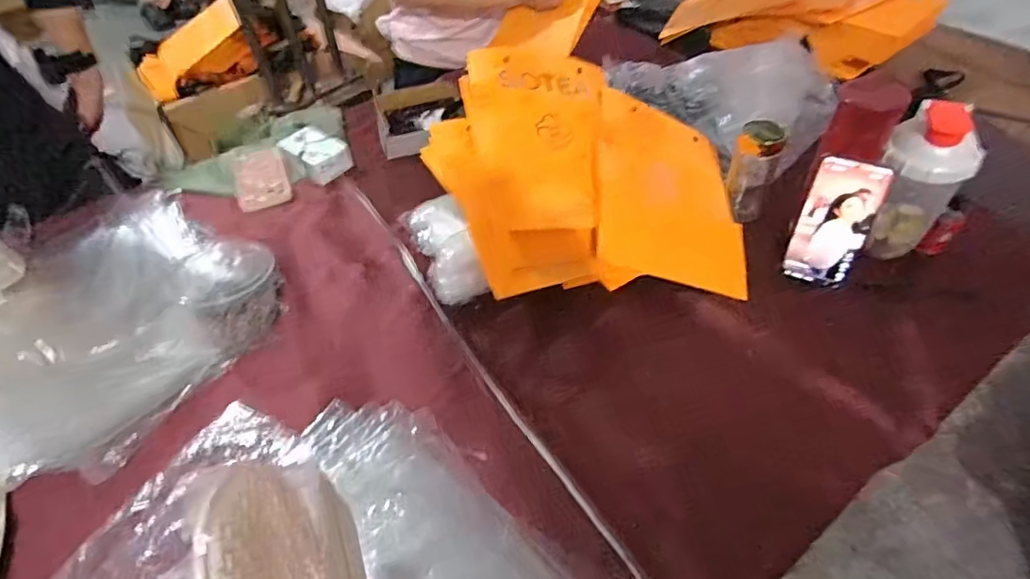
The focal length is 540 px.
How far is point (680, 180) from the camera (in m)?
0.684
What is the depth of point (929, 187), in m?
0.587
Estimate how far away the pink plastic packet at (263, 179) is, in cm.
91.5
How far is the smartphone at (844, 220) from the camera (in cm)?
63.4
